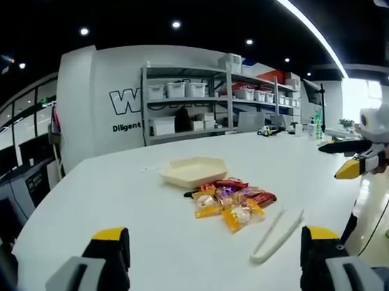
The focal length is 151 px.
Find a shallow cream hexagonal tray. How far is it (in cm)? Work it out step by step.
Location: (193, 171)
Opposite edges: (162, 178), (226, 167)
Span in pixels = sqrt((226 - 162)^2 + (178 - 167)^2) = 65 px
Actual span: about 19.6 cm
Distance from the camera = focal length * actual span / span in pixels = 151 * 19.6 / 65 = 45.5 cm
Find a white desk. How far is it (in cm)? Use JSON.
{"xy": [162, 237], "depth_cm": 21.7}
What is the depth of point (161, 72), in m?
2.015
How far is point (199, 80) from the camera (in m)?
2.759
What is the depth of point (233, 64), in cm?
244.7
